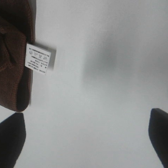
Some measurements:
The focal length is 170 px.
According to the camera on the gripper, do we move up or down to point at the label at (40, 58)? Reply in plain English.
From the wrist cam's viewpoint, getting the tool on the label at (40, 58) means going up.
What's the lateral misalignment of the label at (40, 58) relative to the jaws? Round it. Reply in plain English.
The arm's lateral step to align the jaws with the label at (40, 58) is 4 centimetres left.
What distance separates the label at (40, 58) from the camera? Round it. Reply in plain English.
Relative to the camera, the label at (40, 58) sits at a depth of 17 centimetres.
